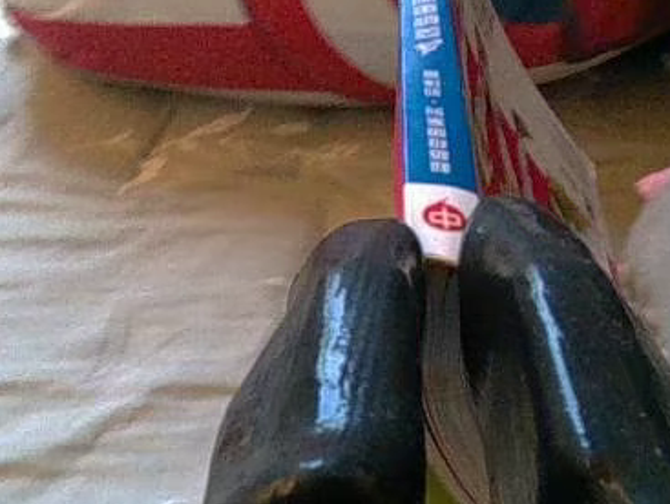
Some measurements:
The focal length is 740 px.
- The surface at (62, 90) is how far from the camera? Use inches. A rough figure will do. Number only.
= 29
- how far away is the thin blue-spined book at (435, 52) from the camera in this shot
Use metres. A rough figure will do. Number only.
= 0.13
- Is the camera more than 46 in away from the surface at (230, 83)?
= nope
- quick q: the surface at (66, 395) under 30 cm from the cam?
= nope
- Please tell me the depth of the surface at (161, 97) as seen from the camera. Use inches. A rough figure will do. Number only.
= 28
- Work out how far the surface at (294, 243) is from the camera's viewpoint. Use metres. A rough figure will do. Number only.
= 0.59
